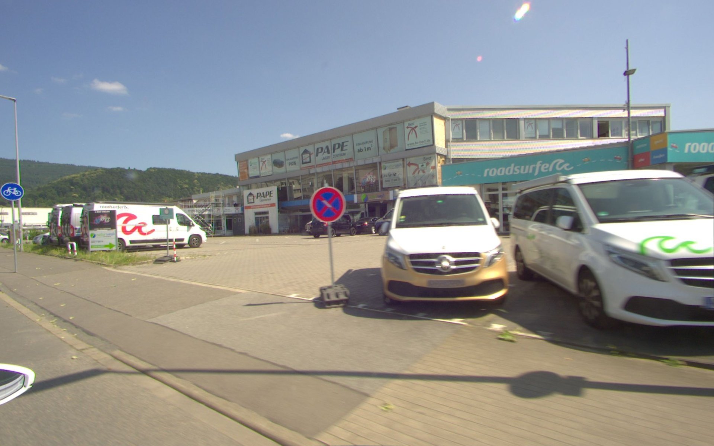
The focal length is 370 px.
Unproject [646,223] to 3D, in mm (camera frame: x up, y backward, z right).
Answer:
(65, -4281, 3394)

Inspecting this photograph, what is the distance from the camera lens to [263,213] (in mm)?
46327

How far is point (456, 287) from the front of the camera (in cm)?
495

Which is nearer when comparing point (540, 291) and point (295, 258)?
point (540, 291)

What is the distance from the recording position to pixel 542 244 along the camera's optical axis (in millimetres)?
6159

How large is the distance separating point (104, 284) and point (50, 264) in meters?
6.30

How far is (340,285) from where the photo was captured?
7.01 metres

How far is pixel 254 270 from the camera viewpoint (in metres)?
10.8

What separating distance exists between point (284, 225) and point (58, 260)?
31.3 metres

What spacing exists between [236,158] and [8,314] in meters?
46.1

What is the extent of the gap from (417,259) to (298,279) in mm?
4358

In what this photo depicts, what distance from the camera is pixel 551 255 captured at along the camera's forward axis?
5.80 meters

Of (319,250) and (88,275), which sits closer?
(88,275)

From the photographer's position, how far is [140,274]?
10796mm

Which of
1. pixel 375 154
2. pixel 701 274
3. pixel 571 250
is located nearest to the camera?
pixel 701 274

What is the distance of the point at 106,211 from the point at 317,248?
9459 mm

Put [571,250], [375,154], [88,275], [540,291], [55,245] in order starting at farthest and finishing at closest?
[375,154]
[55,245]
[88,275]
[540,291]
[571,250]

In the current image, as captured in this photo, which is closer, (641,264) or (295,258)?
(641,264)

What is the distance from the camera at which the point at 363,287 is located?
7.51 m

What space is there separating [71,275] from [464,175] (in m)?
19.3

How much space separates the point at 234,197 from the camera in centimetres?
5583

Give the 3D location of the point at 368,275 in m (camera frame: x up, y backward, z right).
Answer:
(-1.08, -8.99, 0.27)

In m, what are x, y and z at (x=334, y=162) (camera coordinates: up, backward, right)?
(7.01, -39.59, -2.47)
